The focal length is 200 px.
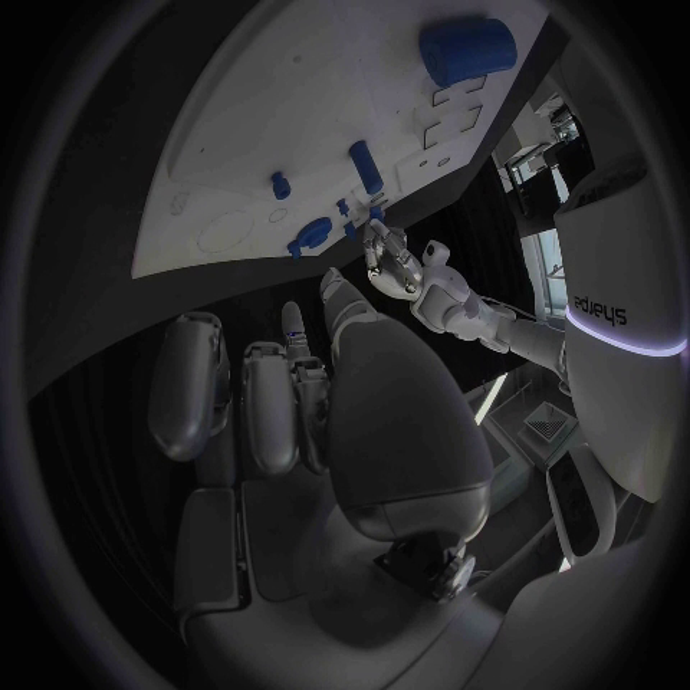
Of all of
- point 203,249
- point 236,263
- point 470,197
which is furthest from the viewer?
point 470,197

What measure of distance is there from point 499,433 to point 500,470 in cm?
40.1

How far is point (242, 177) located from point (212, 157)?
0.100 feet

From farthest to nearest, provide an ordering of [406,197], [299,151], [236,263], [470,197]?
1. [470,197]
2. [406,197]
3. [236,263]
4. [299,151]

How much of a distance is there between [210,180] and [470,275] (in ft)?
4.944

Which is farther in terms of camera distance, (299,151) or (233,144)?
(299,151)

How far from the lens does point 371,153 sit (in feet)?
0.486

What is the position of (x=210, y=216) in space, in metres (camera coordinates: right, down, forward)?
(-0.116, -0.091, 0.133)

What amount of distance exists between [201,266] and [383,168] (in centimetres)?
25.2

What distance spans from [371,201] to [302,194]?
6.30 inches

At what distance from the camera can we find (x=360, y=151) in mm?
130

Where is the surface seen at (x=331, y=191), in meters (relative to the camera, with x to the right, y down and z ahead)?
(-0.012, -0.154, 0.215)

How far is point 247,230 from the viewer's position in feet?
0.633

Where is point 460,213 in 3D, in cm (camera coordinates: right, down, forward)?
(85.6, -74.7, 110.5)

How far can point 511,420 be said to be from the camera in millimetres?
1706

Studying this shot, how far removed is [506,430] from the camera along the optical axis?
166.2 centimetres

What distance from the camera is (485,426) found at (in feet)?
6.035

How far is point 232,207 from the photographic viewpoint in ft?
0.469

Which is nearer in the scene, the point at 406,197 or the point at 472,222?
the point at 406,197

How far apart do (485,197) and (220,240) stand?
5.469 ft

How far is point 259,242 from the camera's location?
9.25 inches

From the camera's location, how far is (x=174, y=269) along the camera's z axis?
0.530 feet

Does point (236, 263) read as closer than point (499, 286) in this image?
Yes
